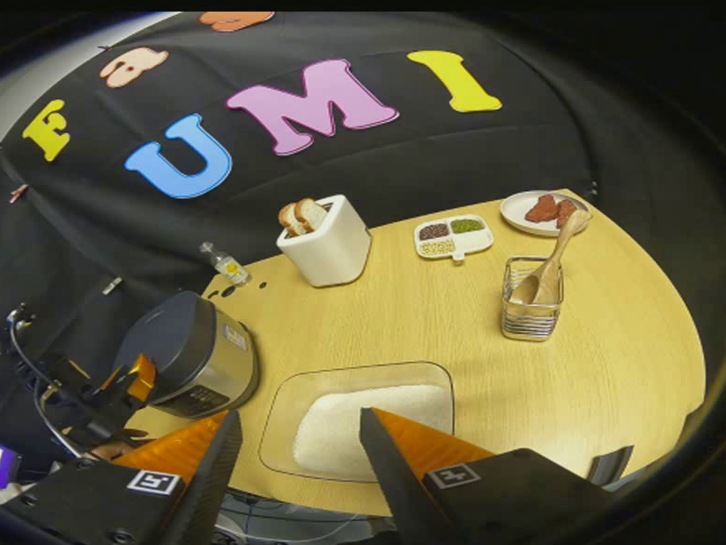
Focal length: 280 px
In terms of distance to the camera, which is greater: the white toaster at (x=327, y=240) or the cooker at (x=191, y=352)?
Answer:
the white toaster
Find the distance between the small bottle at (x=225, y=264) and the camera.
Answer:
about 0.712 m
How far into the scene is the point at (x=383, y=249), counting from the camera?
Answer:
about 0.639 m
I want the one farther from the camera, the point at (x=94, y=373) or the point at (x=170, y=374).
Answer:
the point at (x=94, y=373)
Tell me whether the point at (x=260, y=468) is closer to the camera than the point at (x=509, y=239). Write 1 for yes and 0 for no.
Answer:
1
